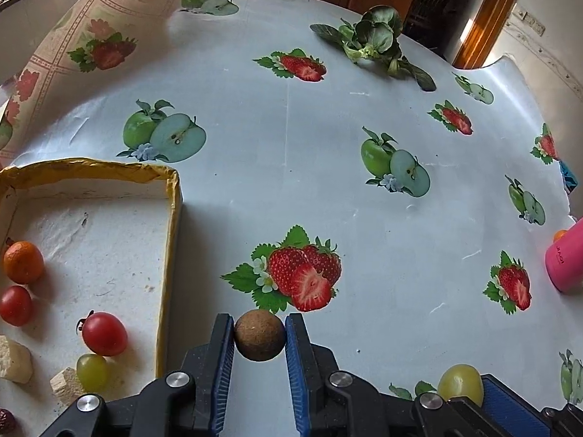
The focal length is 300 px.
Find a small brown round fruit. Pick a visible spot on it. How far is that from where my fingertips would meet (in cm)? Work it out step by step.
Where the fingertips would meet: at (257, 323), depth ≈ 13.1 cm
Small brown round fruit: at (259, 335), depth ≈ 11.1 cm
Forward = object depth - fingertip depth = 11.1 - 13.1 = -2.0 cm
Right of the fingertips ≈ 0.1 cm
Down from the fingertips ≈ 0.0 cm
Distance = √(forward² + right² + down²) = √((-2.0)² + 0.1² + 0.0²) = 2.0 cm
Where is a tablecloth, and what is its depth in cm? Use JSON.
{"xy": [322, 199], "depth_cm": 27.1}
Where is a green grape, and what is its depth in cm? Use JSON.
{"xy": [92, 371], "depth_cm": 16.1}
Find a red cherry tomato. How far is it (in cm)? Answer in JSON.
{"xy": [15, 304], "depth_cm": 16.8}
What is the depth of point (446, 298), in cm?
23.3
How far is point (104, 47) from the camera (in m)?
0.300
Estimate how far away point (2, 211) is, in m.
0.205
